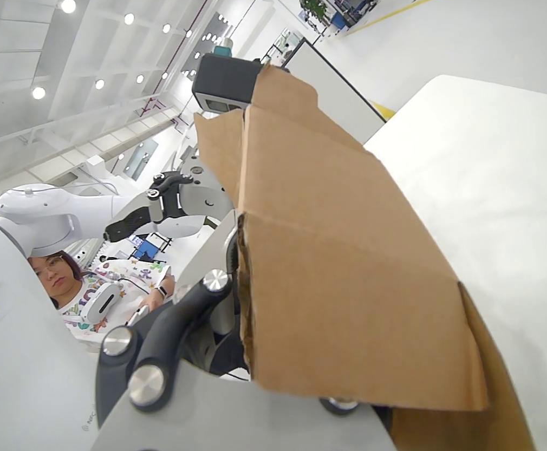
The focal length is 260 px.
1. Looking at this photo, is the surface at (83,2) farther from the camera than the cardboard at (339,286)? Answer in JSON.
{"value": true}
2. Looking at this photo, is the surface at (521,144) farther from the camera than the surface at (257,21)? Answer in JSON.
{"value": false}
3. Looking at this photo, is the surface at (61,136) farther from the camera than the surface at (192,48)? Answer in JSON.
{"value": false}
